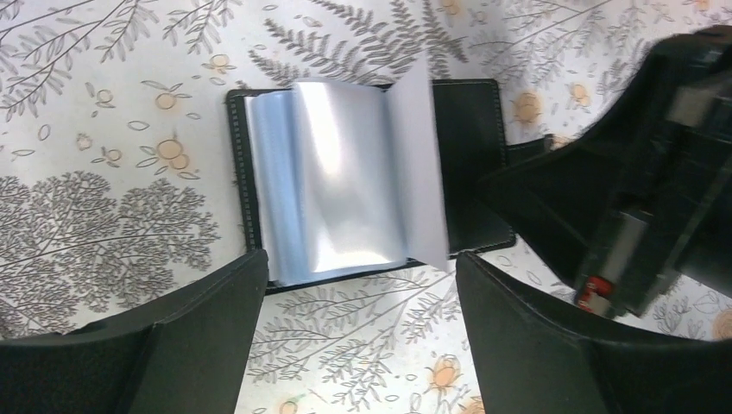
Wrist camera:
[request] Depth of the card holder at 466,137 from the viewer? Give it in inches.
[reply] 8.7 inches.
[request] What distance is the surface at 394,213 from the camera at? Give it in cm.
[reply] 19.9 centimeters.
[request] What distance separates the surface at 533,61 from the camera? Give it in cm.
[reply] 24.2 centimeters.
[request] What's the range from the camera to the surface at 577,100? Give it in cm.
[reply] 25.0 centimeters.
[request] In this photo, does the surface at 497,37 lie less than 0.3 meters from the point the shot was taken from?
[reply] Yes.
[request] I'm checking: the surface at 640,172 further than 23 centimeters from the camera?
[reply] No.
